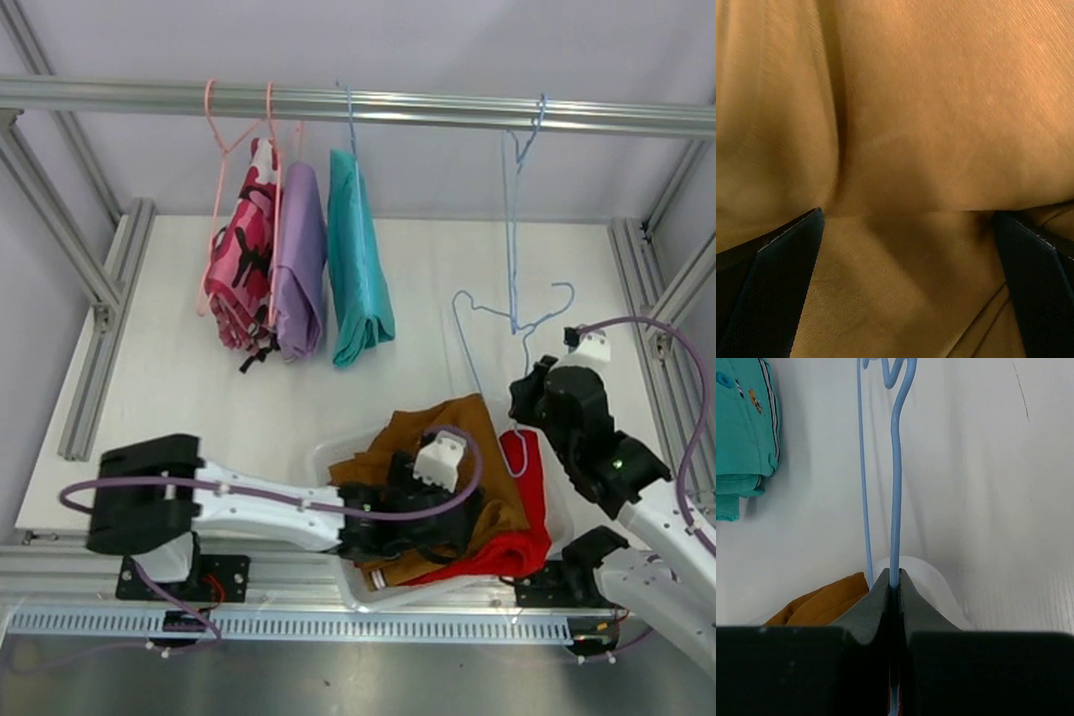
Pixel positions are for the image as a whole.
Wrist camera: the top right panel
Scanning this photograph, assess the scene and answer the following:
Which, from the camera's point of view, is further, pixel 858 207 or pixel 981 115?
pixel 858 207

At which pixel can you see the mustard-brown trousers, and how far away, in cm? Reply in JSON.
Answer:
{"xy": [967, 112], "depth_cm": 10.9}

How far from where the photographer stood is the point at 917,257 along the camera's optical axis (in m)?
0.138

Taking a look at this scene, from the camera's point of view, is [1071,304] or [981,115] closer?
[1071,304]

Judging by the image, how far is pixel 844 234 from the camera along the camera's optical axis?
0.141 meters

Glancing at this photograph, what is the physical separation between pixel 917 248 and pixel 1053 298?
64 mm

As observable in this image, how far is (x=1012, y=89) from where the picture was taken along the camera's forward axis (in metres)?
0.102

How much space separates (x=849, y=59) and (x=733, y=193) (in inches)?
3.13

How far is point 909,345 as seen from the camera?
13.4 cm

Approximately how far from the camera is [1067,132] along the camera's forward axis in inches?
3.97

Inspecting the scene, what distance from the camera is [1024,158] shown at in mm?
107

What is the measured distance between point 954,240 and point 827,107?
3.25 inches

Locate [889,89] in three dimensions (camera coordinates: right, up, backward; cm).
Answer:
(-0.2, 3.5, -11.5)

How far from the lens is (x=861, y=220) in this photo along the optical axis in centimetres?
14.1

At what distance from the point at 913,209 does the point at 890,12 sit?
0.080 metres

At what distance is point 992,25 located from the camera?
9.9 cm

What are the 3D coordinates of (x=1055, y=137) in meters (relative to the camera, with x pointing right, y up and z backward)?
(0.058, 0.015, -0.102)

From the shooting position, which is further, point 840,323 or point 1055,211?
point 840,323
